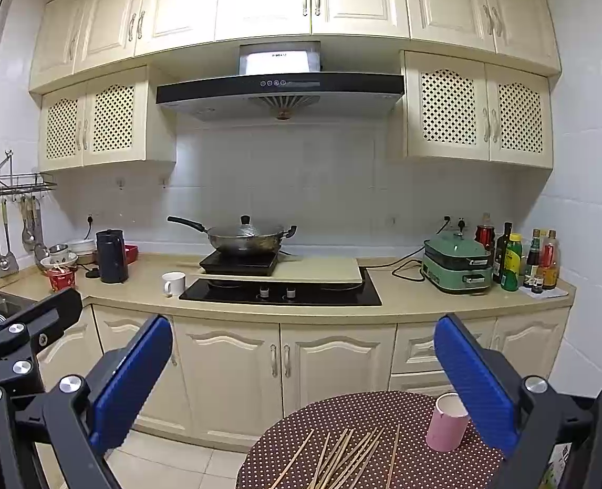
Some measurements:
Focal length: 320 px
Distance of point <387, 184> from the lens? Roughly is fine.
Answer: Estimated at 150 cm.
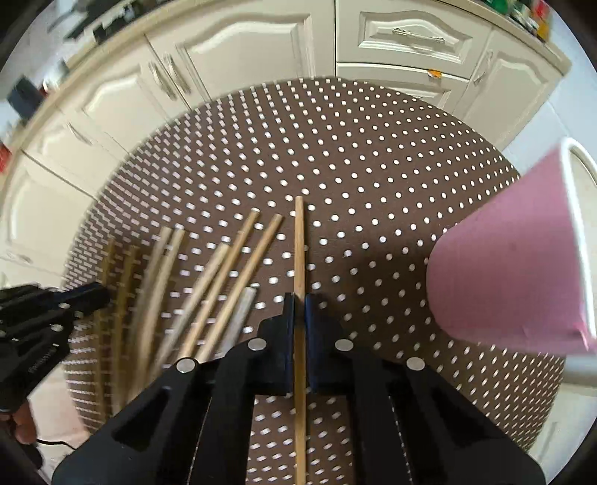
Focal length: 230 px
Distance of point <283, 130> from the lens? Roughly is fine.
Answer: Estimated at 17 cm.
